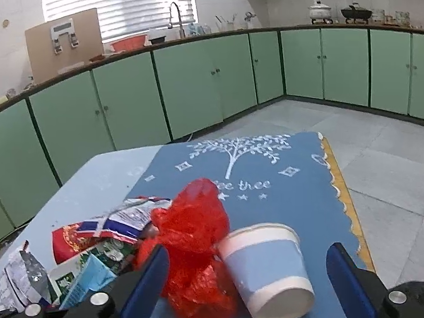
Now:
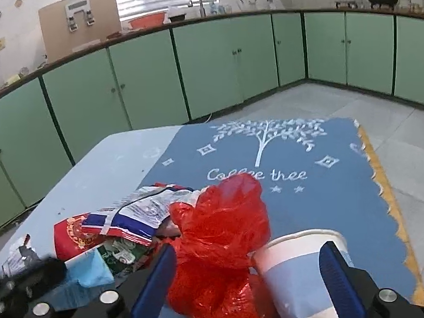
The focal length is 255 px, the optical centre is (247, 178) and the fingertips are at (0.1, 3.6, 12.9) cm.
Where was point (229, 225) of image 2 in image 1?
[194, 218]
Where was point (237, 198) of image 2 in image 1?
[199, 196]
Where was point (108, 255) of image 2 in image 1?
[100, 254]
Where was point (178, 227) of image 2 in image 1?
[157, 228]
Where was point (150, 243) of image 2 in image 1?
[135, 242]
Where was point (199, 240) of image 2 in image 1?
[171, 230]
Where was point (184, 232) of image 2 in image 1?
[160, 226]
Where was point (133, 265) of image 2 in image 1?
[121, 262]
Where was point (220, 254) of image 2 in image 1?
[187, 241]
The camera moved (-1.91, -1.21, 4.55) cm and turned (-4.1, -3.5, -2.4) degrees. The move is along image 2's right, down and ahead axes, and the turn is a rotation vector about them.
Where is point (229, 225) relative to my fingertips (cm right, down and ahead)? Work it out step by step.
Same point in image 1: (194, 218)
Lens distortion: small
With the camera's turn undone = (194, 218) rotated by (4.1, 3.5, 2.4) degrees = (209, 197)
Shift in y = 197 - 225 = -28 px
Pixels from centre = 197 - 178 = 19 px
Depth = (focal length * move down - pixels from centre * move ahead) / shift = (255 * (-1.21) - 19 * 4.55) / (-28) = (-308.55 - 86.45) / (-28) = -395 / (-28) = 14.1 cm
Right of the camera = (x - centre x) * depth / focal length = (229 - 247) * 14.1 / 255 = -1.0 cm
Down from the camera = (y - centre y) * depth / focal length = (225 - 178) * 14.1 / 255 = 2.6 cm
From the fingertips = (right, down, depth) - fingertips = (-1.0, 2.6, 14.1) - (0.1, 3.6, 12.9) = (-1.1, -1.0, 1.2) cm
Between the fingers? maybe
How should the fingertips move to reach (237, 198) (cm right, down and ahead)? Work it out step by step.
Same point in image 1: (199, 196)
Lens distortion: small
With the camera's turn undone = (199, 196) rotated by (4.1, 3.5, 2.4) degrees = (215, 176)
Shift in x = 215 - 237 = -22 px
Pixels from centre = 215 - 247 = -32 px
Depth = (focal length * move right - pixels from centre * move ahead) / shift = (255 * (-1.91) - (-32) * 4.55) / (-22) = (-487.05 - (-145.6)) / (-22) = -341.45 / (-22) = 15.5 cm
Right of the camera = (x - centre x) * depth / focal length = (237 - 247) * 15.5 / 255 = -0.6 cm
Down from the camera = (y - centre y) * depth / focal length = (198 - 178) * 15.5 / 255 = 1.2 cm
From the fingertips = (right, down, depth) - fingertips = (-0.6, 1.2, 15.5) - (0.1, 3.6, 12.9) = (-0.7, -2.4, 2.6) cm
Between the fingers? no
